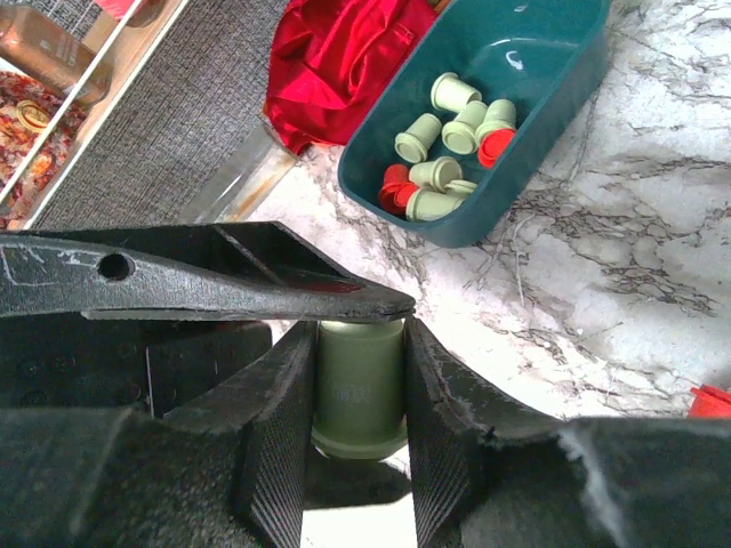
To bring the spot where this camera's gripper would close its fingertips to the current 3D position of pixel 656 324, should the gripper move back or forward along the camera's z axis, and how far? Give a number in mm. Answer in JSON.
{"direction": "forward", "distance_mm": 133}

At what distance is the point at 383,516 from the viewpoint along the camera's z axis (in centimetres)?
33.4

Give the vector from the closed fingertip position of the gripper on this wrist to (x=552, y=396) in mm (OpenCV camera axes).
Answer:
(130, 63, 151)

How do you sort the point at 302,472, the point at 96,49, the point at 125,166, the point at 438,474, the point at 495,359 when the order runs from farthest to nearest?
1. the point at 125,166
2. the point at 96,49
3. the point at 495,359
4. the point at 302,472
5. the point at 438,474

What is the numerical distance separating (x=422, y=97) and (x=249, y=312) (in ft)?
1.267

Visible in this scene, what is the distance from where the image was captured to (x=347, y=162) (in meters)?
0.422

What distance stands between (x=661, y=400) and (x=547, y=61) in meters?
0.306

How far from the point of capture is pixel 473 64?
1.497ft

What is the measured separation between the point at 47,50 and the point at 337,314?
0.461 meters

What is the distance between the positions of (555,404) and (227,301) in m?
0.253

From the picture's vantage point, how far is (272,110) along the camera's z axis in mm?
568

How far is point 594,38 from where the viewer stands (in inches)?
12.55

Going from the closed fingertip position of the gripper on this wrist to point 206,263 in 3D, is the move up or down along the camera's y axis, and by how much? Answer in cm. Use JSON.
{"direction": "up", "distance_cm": 2.3}

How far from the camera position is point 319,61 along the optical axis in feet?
1.709

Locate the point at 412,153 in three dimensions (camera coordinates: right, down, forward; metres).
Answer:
(0.044, -0.120, 0.437)

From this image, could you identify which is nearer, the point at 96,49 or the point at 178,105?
the point at 96,49

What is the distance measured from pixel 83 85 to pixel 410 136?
1.085 ft

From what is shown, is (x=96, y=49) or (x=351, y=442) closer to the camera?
(x=351, y=442)

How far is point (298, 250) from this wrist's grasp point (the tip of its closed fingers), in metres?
0.035

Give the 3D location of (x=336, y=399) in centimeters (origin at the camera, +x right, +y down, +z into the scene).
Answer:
(-0.9, 3.4, 12.6)

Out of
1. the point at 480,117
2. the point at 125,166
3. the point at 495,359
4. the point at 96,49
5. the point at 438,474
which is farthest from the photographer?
the point at 125,166

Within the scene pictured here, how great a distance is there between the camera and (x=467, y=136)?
1.293 feet

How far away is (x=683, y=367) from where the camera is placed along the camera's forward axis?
266 millimetres

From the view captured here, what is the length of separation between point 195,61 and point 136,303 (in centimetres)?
58.5

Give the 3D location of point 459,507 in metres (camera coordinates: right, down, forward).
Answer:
(0.014, 0.035, 0.068)

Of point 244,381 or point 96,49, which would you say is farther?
point 96,49

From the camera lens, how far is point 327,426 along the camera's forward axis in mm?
127
